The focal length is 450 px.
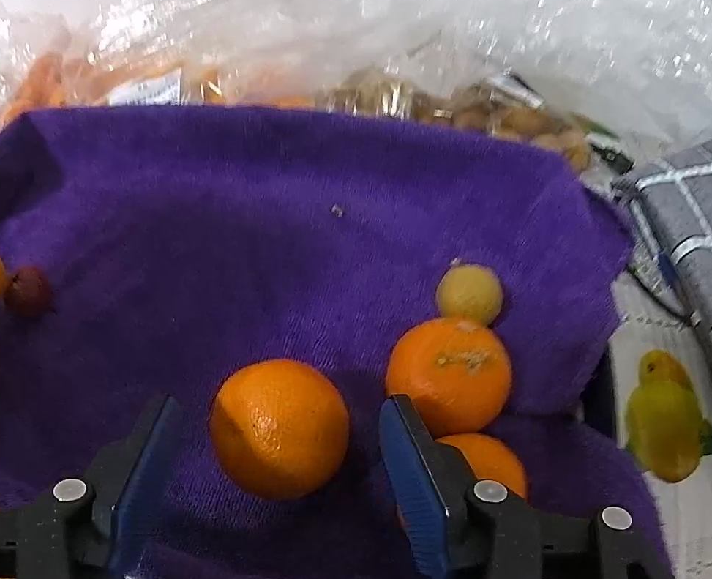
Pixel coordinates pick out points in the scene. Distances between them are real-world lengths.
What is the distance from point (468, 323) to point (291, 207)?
0.364ft

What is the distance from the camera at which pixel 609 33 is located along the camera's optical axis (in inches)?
6.52

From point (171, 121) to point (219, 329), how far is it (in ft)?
0.417

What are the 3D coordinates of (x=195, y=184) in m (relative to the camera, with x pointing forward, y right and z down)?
(0.224, -0.084, -0.056)

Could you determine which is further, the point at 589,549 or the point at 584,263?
the point at 584,263

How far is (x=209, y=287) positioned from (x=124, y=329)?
41mm

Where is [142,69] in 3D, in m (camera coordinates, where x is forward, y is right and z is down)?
(0.229, -0.125, -0.136)

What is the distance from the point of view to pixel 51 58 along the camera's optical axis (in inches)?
9.29

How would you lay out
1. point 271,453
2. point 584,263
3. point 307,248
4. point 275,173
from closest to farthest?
point 271,453
point 584,263
point 307,248
point 275,173

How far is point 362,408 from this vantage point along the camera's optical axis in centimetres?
15.5

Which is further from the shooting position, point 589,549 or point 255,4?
point 255,4

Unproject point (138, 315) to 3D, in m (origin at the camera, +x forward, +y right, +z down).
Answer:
(0.173, -0.090, 0.011)

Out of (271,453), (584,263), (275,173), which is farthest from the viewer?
(275,173)

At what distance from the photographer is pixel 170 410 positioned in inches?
3.95

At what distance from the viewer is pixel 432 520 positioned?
7.7 centimetres

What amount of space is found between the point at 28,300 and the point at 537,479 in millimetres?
216

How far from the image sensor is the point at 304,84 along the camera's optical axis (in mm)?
226

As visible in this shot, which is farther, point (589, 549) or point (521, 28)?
point (521, 28)

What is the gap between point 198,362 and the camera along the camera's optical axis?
6.38 inches

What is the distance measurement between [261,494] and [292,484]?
1.0cm

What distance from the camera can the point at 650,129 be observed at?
9.92 inches

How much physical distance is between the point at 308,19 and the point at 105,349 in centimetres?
20.6

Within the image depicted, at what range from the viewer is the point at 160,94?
0.228 m
